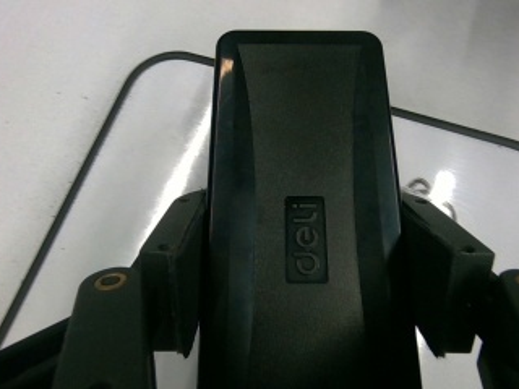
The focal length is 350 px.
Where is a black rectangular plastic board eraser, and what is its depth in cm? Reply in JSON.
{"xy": [307, 323], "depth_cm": 7.2}
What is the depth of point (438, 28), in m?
0.144
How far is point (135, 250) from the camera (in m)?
0.117
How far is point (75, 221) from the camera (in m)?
0.120
